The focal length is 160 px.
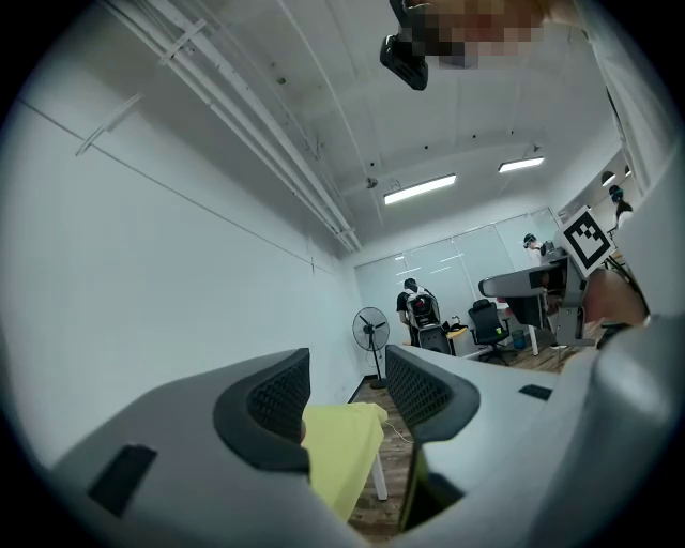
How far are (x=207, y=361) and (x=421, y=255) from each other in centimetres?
340.5

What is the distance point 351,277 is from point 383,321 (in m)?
1.116

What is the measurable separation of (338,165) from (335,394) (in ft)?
11.118

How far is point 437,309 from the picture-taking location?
157.7cm

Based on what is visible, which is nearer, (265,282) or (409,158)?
(265,282)

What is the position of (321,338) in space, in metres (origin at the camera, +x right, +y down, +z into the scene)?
(-0.273, 0.814, 1.872)

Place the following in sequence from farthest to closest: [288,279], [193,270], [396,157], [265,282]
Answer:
1. [396,157]
2. [288,279]
3. [265,282]
4. [193,270]

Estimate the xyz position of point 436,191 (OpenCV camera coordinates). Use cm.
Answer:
(209.9, -185.1, 317.6)

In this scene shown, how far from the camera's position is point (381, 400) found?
1886 millimetres

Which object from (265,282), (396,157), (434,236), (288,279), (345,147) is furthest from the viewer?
(434,236)

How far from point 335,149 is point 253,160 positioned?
4.232ft

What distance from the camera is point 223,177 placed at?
107.4 centimetres

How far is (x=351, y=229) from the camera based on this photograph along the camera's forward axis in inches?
101.45

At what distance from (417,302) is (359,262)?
194.0 centimetres

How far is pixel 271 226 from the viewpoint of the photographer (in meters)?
1.584

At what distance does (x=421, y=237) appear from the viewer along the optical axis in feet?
10.212

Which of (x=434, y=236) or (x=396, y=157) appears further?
(x=434, y=236)

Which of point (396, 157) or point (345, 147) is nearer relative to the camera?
point (345, 147)

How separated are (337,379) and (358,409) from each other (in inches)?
54.84

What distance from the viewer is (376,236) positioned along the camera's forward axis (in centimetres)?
341.4

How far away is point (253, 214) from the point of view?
4.474 ft

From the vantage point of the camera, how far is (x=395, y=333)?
2.853 meters

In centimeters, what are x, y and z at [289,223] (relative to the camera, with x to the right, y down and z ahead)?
(-69.7, -62.6, 196.3)
